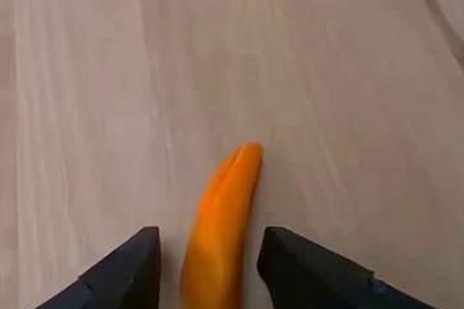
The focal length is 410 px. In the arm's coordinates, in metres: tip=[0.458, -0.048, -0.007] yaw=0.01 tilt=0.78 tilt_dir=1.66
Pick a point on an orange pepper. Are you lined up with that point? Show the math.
Orange pepper: pixel (222, 242)
Going straight down, the gripper lands at: (216, 252)
Gap right in the picture ≈ 0.002 m
Gap up in the picture ≈ -0.001 m
Picture right, in the arm's axes = (cos(yaw), sin(yaw)) = (cos(0.01), sin(0.01)) = (1.000, 0.010)
Picture up, in the arm's axes = (-sin(yaw), cos(yaw)) = (-0.010, 1.000)
Move = gap right * picture right + gap up * picture up = 0.002 * (1.000, 0.010) + (-0.001) * (-0.010, 1.000) = (0.002, -0.001) m
Target = tip + move = (0.458, -0.048) + (0.002, -0.001) = (0.460, -0.049) m
Distance to move = sqrt(0.002^2 + (-0.001)^2) = 0.002 m
Lined up (within 0.02 m)? 0.002 < 0.02, so yes
